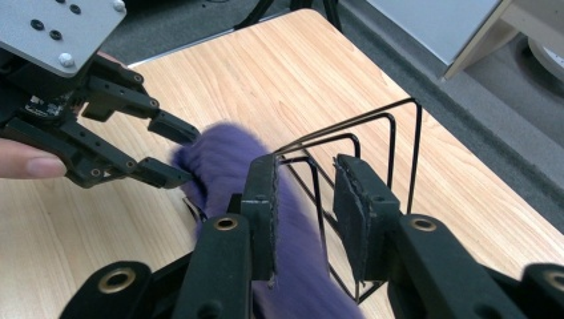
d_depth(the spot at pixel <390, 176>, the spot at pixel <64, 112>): 185 mm
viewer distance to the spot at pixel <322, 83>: 434 mm
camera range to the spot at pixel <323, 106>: 411 mm
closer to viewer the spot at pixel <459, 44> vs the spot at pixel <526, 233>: the spot at pixel <526, 233>
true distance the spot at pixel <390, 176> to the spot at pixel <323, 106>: 132 mm
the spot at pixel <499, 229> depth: 345 mm
